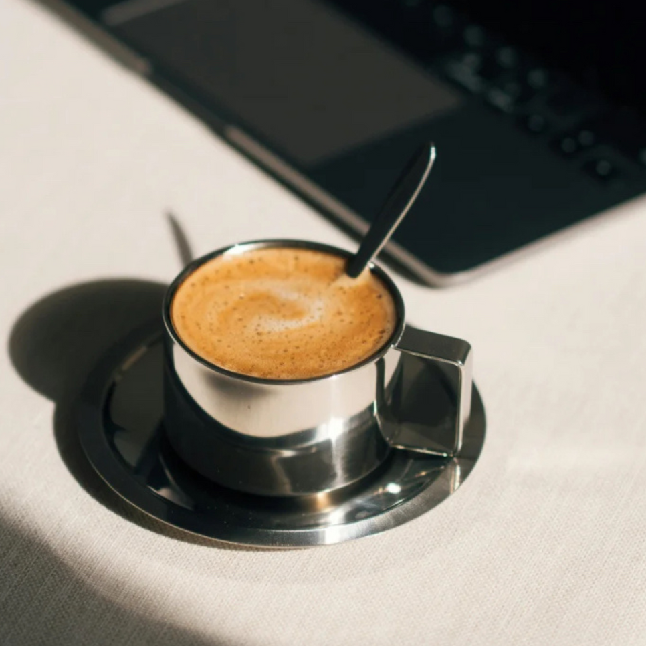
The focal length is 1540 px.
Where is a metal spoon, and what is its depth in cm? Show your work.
Position in the image: (394, 208)
Edges: (350, 277), (433, 144)
Apparent span = √((433 - 350)² + (277 - 144)²) = 157 px
Physical span ≈ 5.1 cm
Depth = focal length · physical span / apparent span = 1540 · 5.1 / 157 = 50.0 cm
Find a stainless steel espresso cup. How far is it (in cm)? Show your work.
Position in the image: (310, 408)
Edges: (165, 417), (468, 396)
Apparent span = √((468 - 165)² + (417 - 396)²) = 304 px
Physical span ≈ 9.2 cm
Depth = focal length · physical span / apparent span = 1540 · 9.2 / 304 = 46.6 cm
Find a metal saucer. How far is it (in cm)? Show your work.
Position in the image: (227, 511)
Edges: (79, 427), (429, 508)
Apparent span = √((429 - 79)² + (508 - 427)²) = 359 px
Physical span ≈ 11.2 cm
Depth = focal length · physical span / apparent span = 1540 · 11.2 / 359 = 48.0 cm
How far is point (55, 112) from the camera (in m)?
0.647
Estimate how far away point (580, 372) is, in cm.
53.6
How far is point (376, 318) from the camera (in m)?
0.488
